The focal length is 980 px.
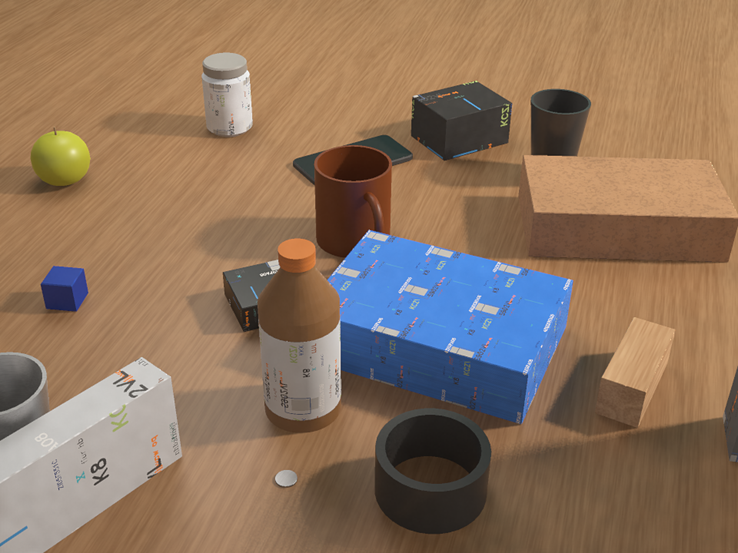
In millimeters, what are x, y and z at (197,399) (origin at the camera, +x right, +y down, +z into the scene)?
(-156, 111, 885)

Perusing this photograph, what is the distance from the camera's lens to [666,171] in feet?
3.68

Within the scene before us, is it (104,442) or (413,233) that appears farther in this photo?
(413,233)

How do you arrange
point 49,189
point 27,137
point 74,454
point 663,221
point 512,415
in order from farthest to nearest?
1. point 27,137
2. point 49,189
3. point 663,221
4. point 512,415
5. point 74,454

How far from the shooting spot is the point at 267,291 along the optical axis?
31.39 inches

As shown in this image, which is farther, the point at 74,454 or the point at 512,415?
the point at 512,415

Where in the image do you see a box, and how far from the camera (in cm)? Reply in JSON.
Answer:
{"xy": [460, 120], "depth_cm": 123.6}

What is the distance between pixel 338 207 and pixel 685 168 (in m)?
0.41

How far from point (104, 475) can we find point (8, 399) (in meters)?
0.10

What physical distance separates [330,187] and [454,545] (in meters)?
0.42

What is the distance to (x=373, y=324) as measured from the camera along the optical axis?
881mm

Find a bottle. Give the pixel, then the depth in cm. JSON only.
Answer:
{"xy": [300, 342], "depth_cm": 79.2}

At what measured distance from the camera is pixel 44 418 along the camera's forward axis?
2.405 feet

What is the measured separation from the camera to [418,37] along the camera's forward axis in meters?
1.61

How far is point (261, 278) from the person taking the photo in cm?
98.9

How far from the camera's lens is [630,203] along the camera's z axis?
1.06 m

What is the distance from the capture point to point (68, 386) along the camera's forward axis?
89.7cm

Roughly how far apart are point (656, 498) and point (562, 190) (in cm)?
40.2

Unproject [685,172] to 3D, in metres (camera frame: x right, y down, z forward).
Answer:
(0.363, -0.119, 1.120)
